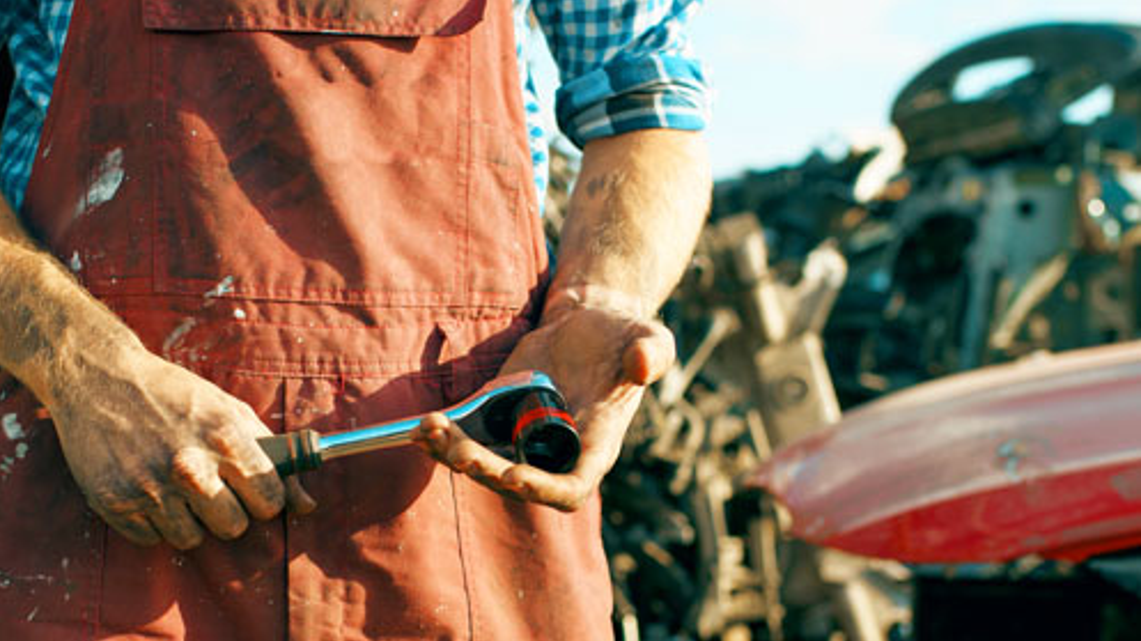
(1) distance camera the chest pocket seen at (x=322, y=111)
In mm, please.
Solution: I'd estimate 1054 millimetres.
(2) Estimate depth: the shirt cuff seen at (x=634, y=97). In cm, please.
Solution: Estimated at 120.2 centimetres.
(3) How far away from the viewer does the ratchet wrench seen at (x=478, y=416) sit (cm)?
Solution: I'd estimate 104.6 centimetres.
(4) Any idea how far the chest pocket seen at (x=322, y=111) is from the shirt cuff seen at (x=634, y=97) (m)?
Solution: The distance is about 0.236 metres.
